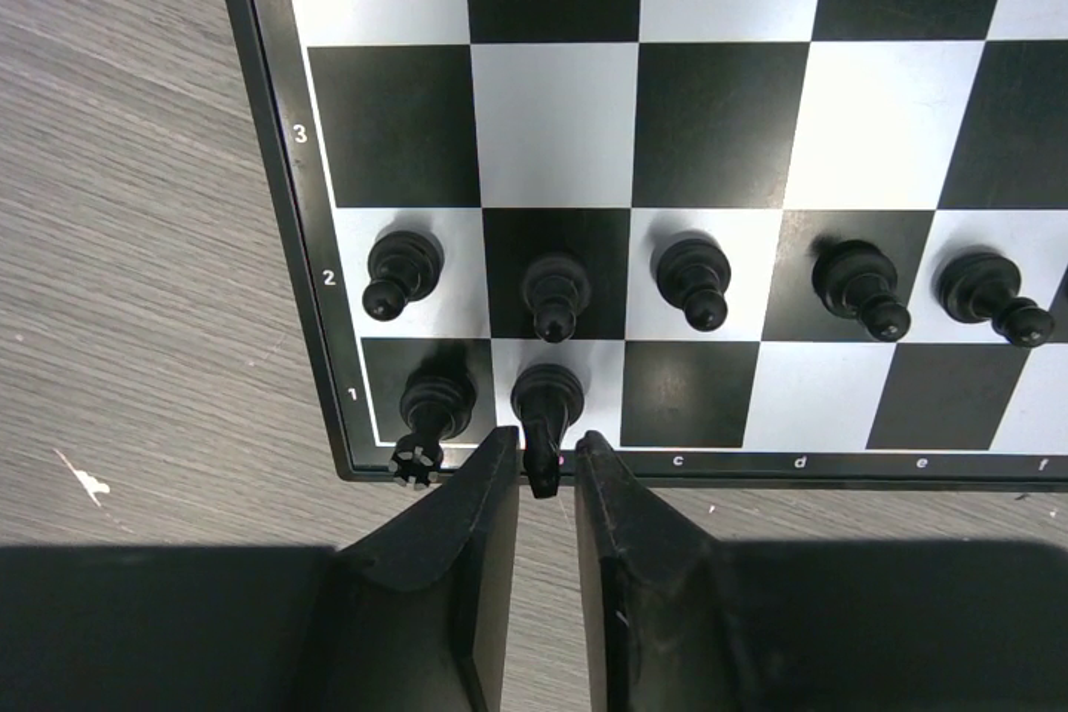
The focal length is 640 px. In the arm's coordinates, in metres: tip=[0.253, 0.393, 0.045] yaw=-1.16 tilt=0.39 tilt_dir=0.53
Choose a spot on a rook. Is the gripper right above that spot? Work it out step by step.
Rook: at (436, 402)
Going straight down, the gripper lands at: (542, 441)
Offset right in the image ≈ -0.026 m
Offset up in the image ≈ 0.005 m
Image right, in the arm's axes = (cos(yaw), sin(yaw)) = (cos(-1.16), sin(-1.16)) = (0.399, -0.917)
Image up, in the arm's axes = (-sin(yaw), cos(yaw)) = (0.917, 0.399)
Move = offset right × image right + offset up × image up = -0.026 × (0.399, -0.917) + 0.005 × (0.917, 0.399) = (-0.006, 0.026) m
Target = tip + move = (0.253, 0.393) + (-0.006, 0.026) = (0.247, 0.419) m
Length of the move = √((-0.006)² + 0.026²) = 0.027 m
Lined up (within 0.02 m)? 0.027 ≥ 0.02, so no
